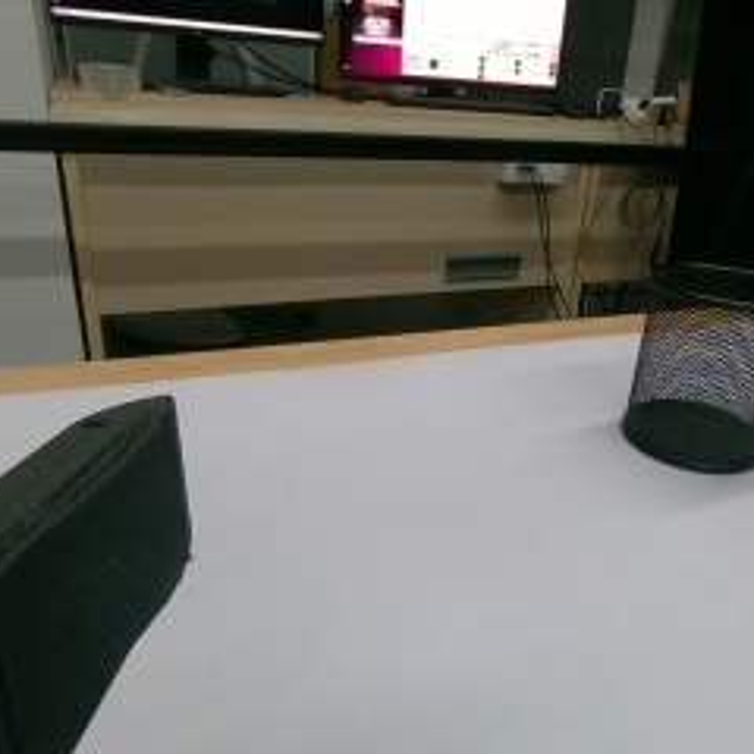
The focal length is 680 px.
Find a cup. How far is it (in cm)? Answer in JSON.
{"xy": [724, 325], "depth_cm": 34.6}
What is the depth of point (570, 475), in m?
0.361
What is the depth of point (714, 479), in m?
0.369
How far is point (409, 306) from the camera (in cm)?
192.7
